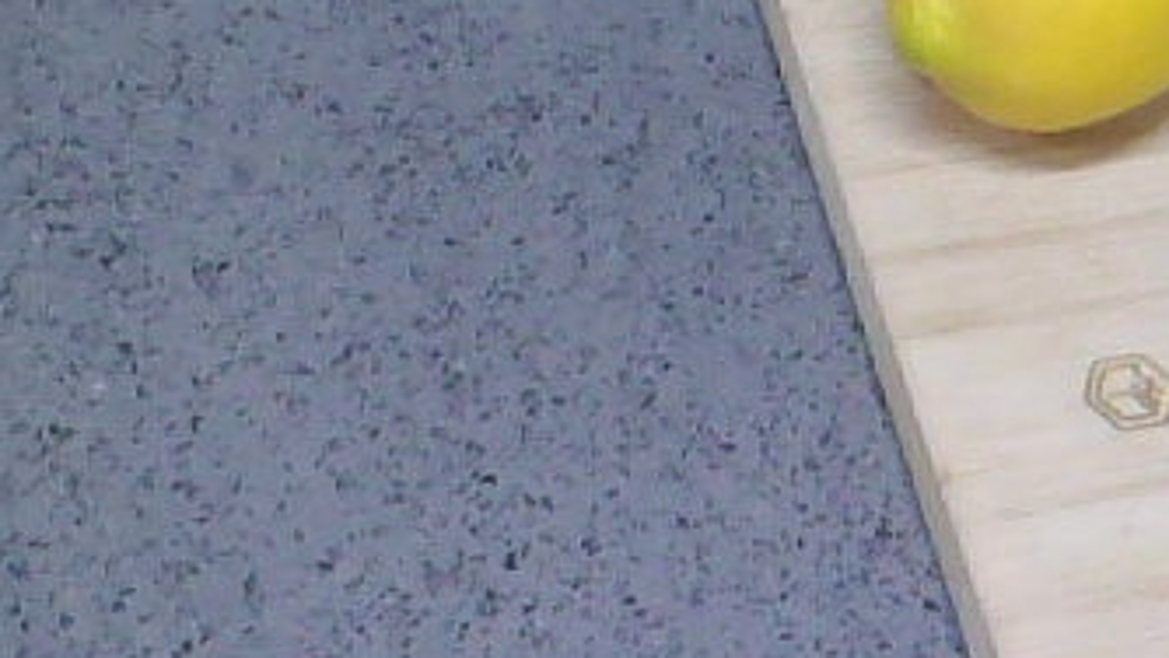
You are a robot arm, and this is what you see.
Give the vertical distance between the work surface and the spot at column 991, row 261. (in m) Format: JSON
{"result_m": 0.019}
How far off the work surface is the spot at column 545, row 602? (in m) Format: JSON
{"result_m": 0.000}
